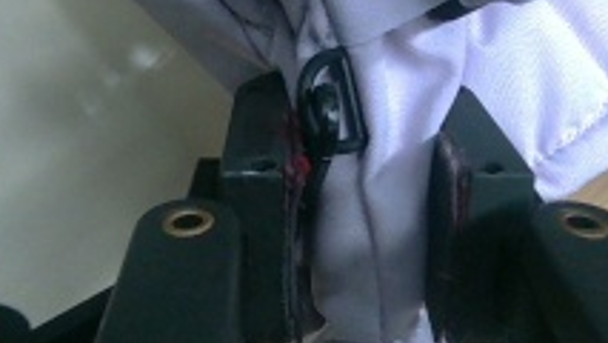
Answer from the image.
How far away from the viewer does the spot at 161,224 sit, in centimeters? About 7.2 cm.
what is distance of the spot at 318,138 to the camera
Give it in centimeters. Close to 8.5 cm.
Work out how far the spot at 141,190 is from the camera's viewpoint. Give it in centimeters. About 25.2 cm.
Does the gap between the lens and the spot at 572,115 exceed 20 cm? Write 1 for yes and 0 for no. 0
Roughly how far is the spot at 161,224 from the spot at 395,4 in the actual scene, in centimeters? approx 4.1 cm
